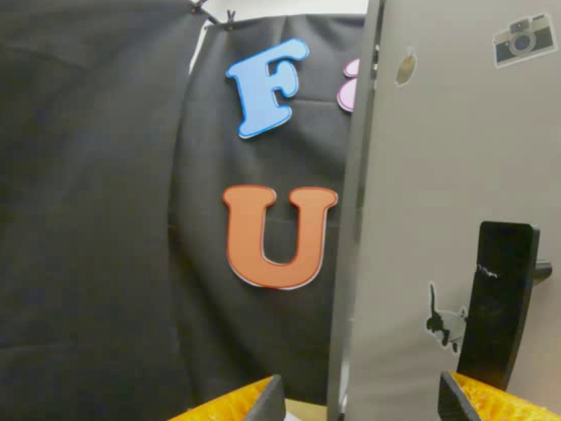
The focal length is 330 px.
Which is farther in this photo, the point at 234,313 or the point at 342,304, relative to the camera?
the point at 234,313

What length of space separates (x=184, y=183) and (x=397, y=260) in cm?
81.5

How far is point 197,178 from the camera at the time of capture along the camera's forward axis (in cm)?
95.8

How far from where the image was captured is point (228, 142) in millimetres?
937

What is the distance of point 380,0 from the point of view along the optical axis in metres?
0.332

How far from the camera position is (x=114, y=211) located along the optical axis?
73.7 cm

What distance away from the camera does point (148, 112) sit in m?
0.809

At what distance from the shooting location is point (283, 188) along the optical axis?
0.904 m

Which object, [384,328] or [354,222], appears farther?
[354,222]

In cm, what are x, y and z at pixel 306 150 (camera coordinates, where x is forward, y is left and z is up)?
(88.3, -6.7, 18.8)

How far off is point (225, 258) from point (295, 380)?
1.634 feet

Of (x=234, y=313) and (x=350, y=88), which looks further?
(x=234, y=313)

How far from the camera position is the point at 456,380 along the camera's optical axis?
4.27 inches

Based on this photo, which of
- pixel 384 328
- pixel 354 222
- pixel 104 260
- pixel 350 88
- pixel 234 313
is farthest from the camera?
pixel 234 313

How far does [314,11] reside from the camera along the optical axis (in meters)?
0.889

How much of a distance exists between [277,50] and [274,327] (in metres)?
0.953

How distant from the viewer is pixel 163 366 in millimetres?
842

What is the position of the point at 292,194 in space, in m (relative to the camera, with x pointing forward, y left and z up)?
(0.888, -0.032, 0.050)

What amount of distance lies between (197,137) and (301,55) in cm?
41.4

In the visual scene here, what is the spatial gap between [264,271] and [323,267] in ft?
0.563

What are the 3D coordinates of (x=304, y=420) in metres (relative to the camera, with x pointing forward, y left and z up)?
(0.633, -0.022, -0.570)

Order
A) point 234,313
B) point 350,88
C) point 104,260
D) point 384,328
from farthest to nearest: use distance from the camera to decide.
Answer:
1. point 234,313
2. point 350,88
3. point 104,260
4. point 384,328

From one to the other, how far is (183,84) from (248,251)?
61.1 centimetres
